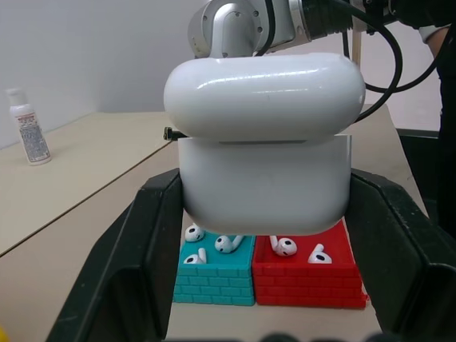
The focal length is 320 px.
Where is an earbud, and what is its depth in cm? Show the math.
Location: (285, 247)
Endpoints: (271, 246), (296, 246)
Size in the image = 296 - 271 = 25 px
Actual size ≈ 2.0 cm
Depth = focal length · actual size / size in the image = 320 · 2.0 / 25 = 25.6 cm
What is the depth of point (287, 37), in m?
0.293
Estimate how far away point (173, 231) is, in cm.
8.3
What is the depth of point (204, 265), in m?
0.213
